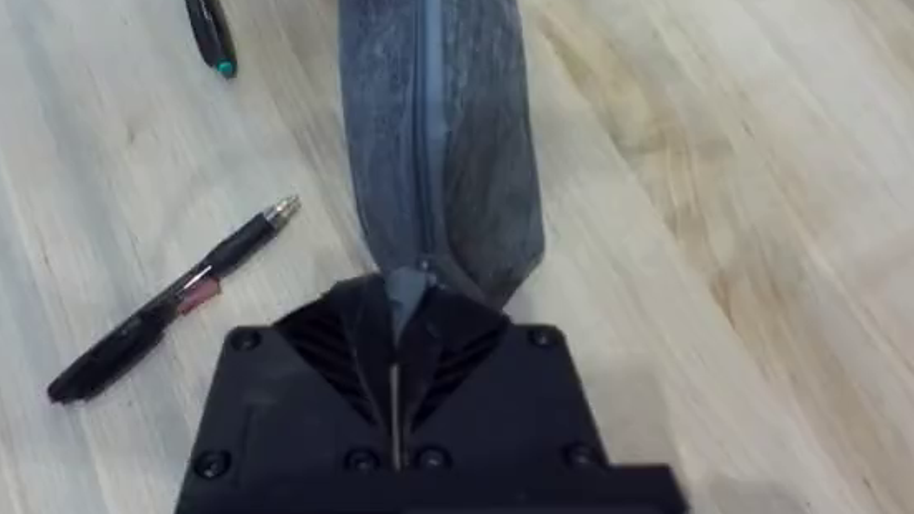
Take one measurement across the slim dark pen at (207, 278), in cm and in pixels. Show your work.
True size ~ 14.3 cm
Edges: (55, 402), (299, 205)
Size in the image = sqrt((299 - 55)**2 + (402 - 205)**2) = 314 px
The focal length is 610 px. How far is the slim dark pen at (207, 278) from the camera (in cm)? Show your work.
Depth = focal length * true size / size in the image = 610 * 14.3 / 314 = 27.8 cm
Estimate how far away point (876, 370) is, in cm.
25.0
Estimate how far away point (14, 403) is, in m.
0.286
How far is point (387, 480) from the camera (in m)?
0.103
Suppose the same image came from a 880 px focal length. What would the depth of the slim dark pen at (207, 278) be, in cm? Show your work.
Depth = focal length * true size / size in the image = 880 * 14.3 / 314 = 40.1 cm
